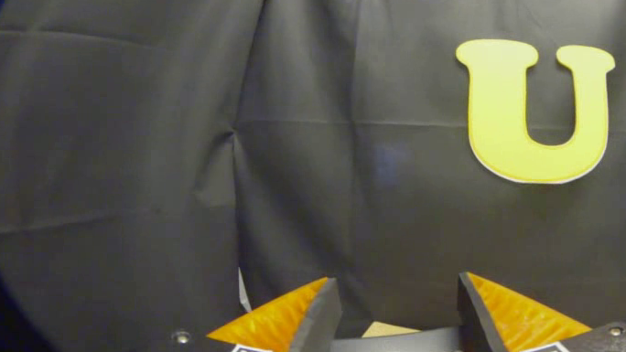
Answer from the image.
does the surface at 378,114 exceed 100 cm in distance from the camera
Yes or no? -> No
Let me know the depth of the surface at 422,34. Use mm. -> I'd estimate 557 mm.
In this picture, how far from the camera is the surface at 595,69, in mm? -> The camera is 345 mm from the surface at 595,69.
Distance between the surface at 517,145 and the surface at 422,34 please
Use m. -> Around 0.360 m, point to point.
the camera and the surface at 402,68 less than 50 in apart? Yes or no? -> Yes
